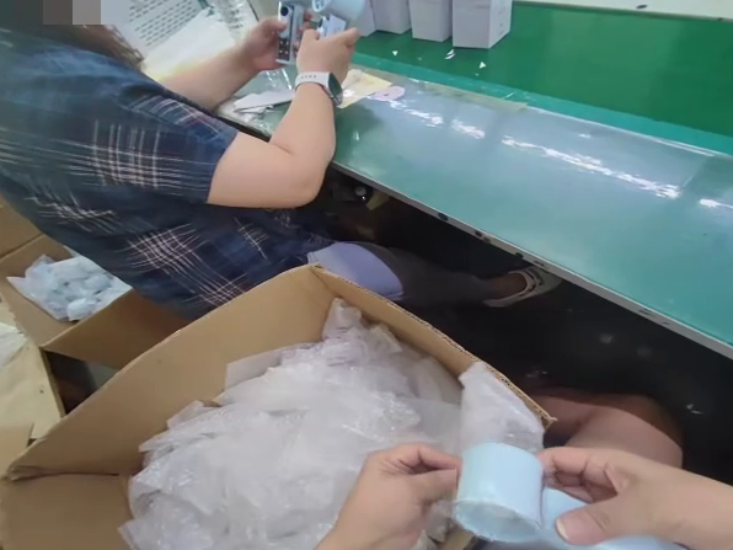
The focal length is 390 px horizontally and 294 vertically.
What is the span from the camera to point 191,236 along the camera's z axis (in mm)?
598

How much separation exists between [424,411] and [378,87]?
72.7 cm

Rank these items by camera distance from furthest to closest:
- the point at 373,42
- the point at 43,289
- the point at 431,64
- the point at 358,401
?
the point at 43,289 > the point at 373,42 > the point at 431,64 > the point at 358,401

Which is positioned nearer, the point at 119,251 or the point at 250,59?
the point at 119,251

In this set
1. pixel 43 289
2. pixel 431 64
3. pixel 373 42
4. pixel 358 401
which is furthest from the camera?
pixel 43 289

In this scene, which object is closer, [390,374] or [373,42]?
[390,374]

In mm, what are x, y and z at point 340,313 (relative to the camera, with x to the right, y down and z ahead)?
(-45, 92, 680)

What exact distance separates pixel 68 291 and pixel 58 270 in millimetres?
97

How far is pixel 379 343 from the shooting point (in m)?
0.712

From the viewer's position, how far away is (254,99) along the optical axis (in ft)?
2.450

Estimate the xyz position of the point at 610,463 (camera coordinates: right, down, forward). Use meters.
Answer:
(0.169, 0.173, 0.250)

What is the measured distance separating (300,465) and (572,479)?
1.371 feet

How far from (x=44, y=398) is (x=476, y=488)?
4.982ft

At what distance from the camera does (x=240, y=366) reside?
681mm

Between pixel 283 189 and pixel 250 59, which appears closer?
pixel 283 189

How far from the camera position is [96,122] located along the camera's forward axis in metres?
0.408

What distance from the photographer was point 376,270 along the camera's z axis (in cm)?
76.5

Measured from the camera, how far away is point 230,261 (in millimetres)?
656

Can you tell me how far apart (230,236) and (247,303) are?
151 mm

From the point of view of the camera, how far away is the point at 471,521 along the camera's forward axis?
233 mm

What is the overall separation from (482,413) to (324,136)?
0.512 meters

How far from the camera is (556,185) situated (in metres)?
0.463

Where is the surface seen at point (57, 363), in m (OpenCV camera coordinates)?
(-1.161, 0.443, 1.421)
